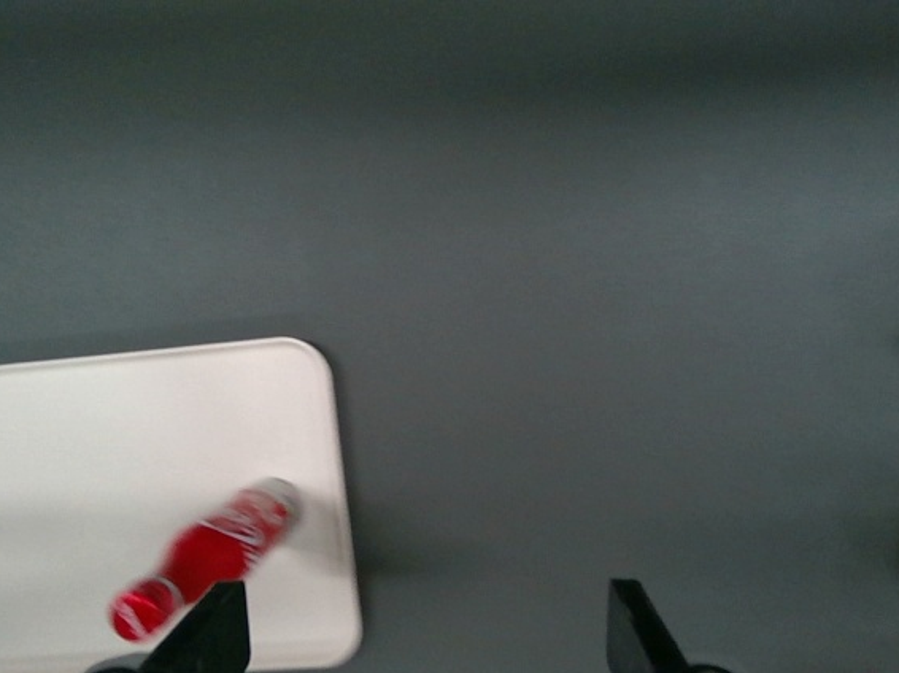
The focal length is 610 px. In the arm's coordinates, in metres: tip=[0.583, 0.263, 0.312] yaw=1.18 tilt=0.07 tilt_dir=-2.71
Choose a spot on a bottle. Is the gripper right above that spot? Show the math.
Bottle: pixel (207, 556)
Going straight down, the gripper lands at: (472, 417)
Gap right in the picture ≈ -0.158 m
Gap up in the picture ≈ -0.066 m
Picture right, in the arm's axes = (cos(yaw), sin(yaw)) = (cos(1.18), sin(1.18)) = (0.381, 0.925)
Picture up, in the arm's axes = (-sin(yaw), cos(yaw)) = (-0.925, 0.381)
Move = gap right × picture right + gap up × picture up = -0.158 × (0.381, 0.925) + (-0.066) × (-0.925, 0.381) = (0.001, -0.171) m
New position = tip + move = (0.583, 0.263) + (0.001, -0.171) = (0.584, 0.092) m
Distance to move = √(0.001² + (-0.171)²) = 0.171 m
Lined up (within 0.02 m)? 0.171 ≥ 0.02, so no
